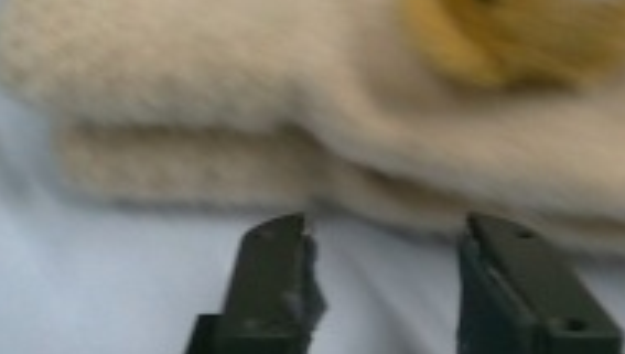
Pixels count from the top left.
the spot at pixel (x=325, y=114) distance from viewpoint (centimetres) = 11.8
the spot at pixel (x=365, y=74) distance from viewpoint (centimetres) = 11.8
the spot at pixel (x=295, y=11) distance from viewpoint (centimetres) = 12.5
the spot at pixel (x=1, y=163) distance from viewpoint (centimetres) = 15.0
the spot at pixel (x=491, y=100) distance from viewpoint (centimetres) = 11.7
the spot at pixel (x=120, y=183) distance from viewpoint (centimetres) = 14.1
